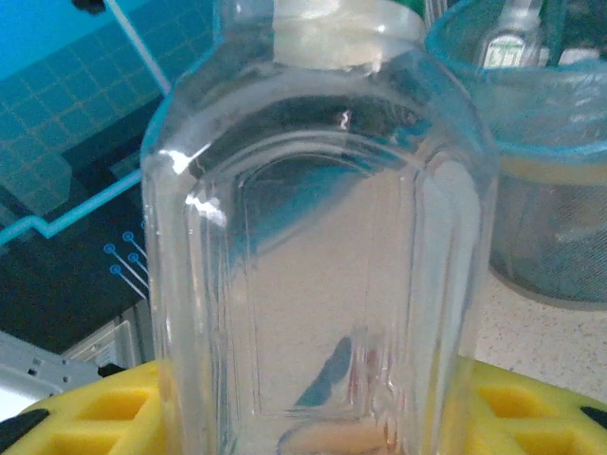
How far does pixel column 565, row 147 lie from the point of view of this shot (meters)? about 0.259 m
Estimate the distance between the camera and pixel column 227, row 266. In meters, please. about 0.069 m
what depth is pixel column 513, row 249 at
In meters, please. about 0.390 m
Under 0.7 m from the camera, pixel column 0, row 154? yes
